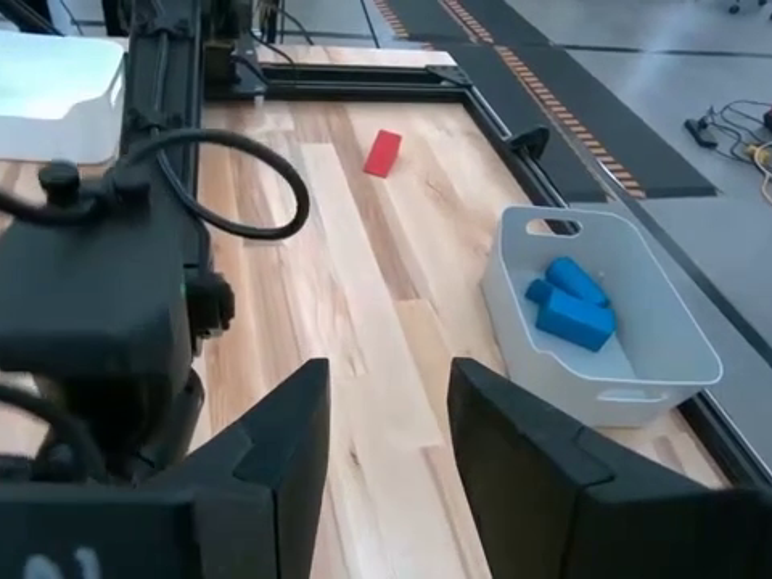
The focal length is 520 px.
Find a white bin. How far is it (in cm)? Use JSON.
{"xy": [618, 385], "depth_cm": 37.4}
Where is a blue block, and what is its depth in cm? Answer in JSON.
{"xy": [565, 274], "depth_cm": 51.3}
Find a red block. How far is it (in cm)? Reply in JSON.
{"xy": [383, 155], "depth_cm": 64.2}
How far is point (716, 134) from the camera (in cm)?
284.5
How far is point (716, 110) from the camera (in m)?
3.043
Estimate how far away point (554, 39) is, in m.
3.424
